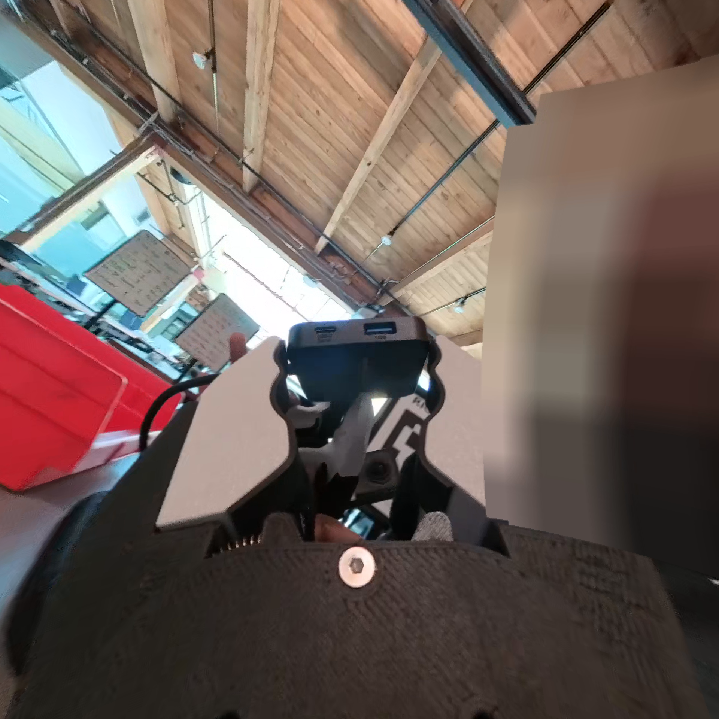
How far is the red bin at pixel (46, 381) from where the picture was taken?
Around 22.5 cm.
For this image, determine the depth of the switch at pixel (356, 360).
Around 13.2 cm.
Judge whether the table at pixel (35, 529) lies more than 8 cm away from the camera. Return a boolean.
True
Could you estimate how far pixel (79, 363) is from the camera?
Around 22.9 cm.
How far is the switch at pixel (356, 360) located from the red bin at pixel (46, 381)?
Around 25.0 cm.
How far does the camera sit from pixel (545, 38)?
Around 175.1 cm.
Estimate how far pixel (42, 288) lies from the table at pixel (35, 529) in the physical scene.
Around 333.6 cm.
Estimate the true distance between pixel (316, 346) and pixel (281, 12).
Around 365.4 cm.
